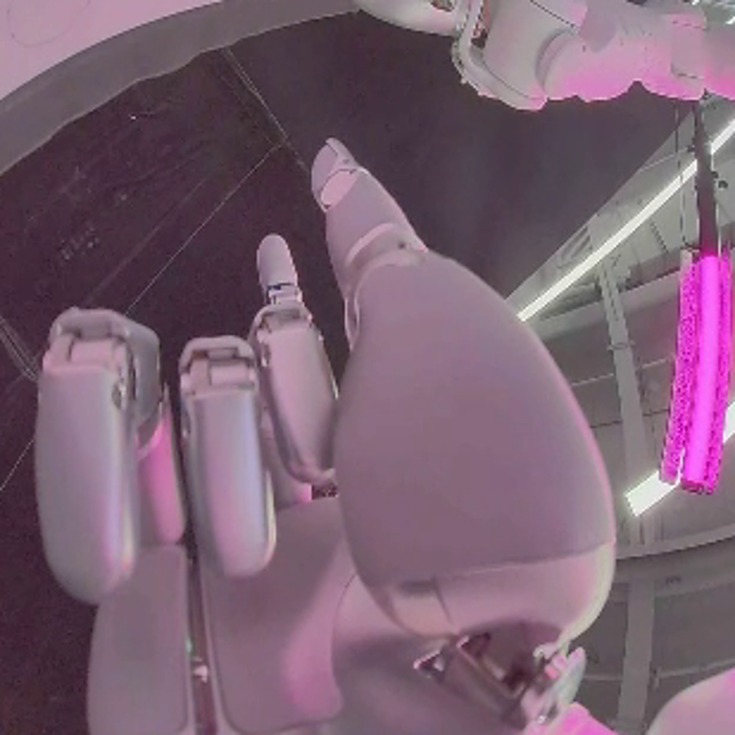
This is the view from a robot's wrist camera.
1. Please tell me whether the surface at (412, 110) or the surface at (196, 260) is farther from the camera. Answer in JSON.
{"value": "surface at (412, 110)"}
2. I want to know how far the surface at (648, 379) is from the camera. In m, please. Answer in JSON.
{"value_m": 2.155}
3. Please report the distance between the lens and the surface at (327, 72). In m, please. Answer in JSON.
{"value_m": 0.824}
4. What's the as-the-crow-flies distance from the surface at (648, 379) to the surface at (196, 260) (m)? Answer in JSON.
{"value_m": 3.202}
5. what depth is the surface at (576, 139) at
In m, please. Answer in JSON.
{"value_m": 0.971}
